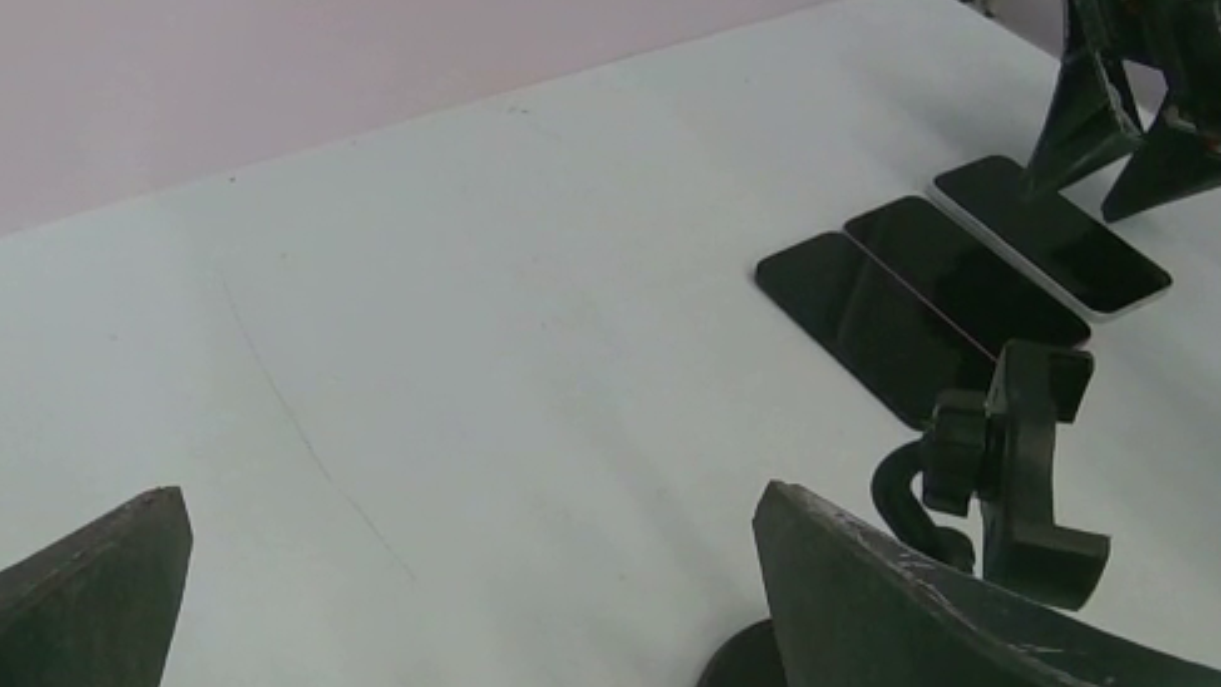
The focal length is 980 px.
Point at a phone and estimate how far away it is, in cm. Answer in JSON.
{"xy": [1046, 234], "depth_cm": 62.1}
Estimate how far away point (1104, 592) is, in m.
0.459
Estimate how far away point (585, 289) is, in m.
0.601
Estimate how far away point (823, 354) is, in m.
0.563
